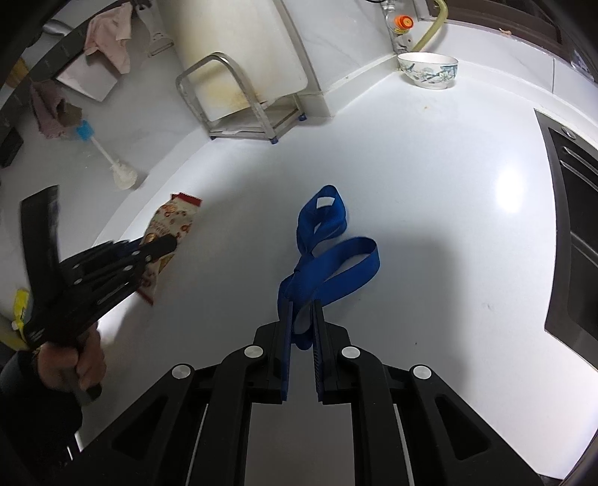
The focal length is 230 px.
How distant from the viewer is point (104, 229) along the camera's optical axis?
34.3 centimetres

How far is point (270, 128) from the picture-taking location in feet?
0.978

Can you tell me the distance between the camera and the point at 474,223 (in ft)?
0.495

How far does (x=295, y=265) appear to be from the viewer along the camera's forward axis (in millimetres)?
190

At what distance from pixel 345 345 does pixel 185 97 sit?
1.636 feet

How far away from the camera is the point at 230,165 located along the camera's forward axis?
0.329 m

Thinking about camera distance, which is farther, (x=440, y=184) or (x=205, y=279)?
(x=205, y=279)

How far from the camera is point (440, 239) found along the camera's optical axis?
6.16 inches

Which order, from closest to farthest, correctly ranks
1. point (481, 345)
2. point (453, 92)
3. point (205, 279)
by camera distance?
point (481, 345), point (205, 279), point (453, 92)

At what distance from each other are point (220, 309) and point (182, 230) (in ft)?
0.282

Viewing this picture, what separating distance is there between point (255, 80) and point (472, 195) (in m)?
0.282

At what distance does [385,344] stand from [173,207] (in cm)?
21.9

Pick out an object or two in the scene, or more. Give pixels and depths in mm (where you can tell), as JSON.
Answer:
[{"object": "patterned bowl", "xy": [428, 69]}, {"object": "blue fabric strap", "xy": [329, 258], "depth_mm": 168}, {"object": "blue-handled brush", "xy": [124, 175], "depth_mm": 328}]

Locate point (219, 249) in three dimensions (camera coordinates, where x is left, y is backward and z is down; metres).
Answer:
(0.086, -0.233, -0.005)

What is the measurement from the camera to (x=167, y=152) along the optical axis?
387 mm

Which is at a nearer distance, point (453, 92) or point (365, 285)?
point (365, 285)

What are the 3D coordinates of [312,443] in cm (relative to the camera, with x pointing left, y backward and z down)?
(-0.8, -11.3, 12.3)

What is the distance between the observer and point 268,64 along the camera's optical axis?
0.659ft
